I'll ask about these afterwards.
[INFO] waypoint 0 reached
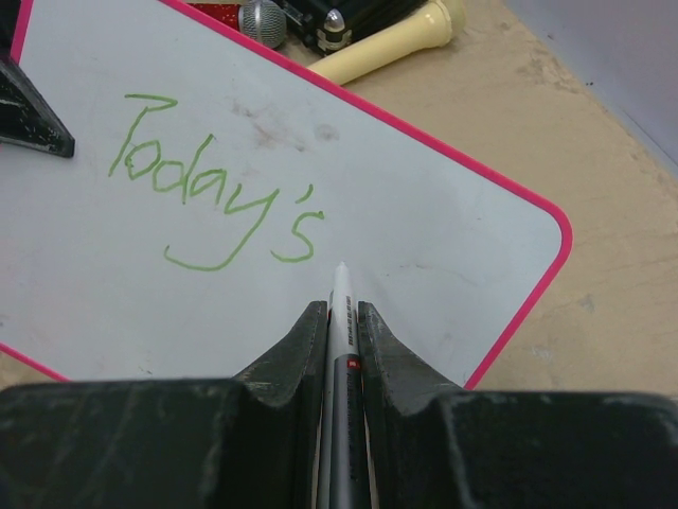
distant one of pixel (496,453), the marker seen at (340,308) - the marker seen at (340,308)
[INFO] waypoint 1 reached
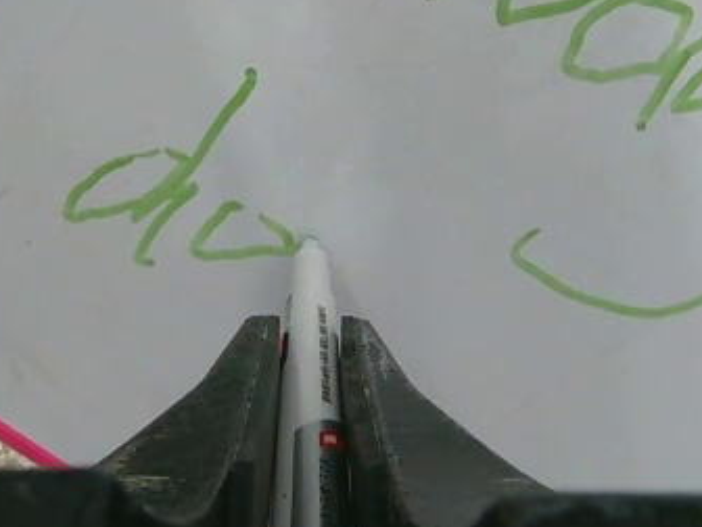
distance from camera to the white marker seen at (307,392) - 12 centimeters
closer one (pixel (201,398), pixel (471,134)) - pixel (201,398)
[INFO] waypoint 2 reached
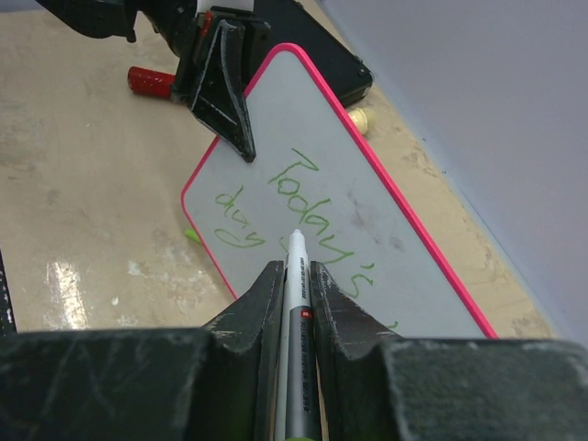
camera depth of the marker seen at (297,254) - 15 centimeters
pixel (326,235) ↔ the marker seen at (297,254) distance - 18 centimeters
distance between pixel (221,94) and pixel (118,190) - 28 centimeters
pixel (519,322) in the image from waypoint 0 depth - 26 centimeters
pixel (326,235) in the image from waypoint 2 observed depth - 33 centimeters
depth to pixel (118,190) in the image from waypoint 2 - 53 centimeters
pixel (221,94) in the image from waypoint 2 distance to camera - 33 centimeters
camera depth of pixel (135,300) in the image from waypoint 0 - 28 centimeters
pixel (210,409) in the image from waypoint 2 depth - 4 centimeters
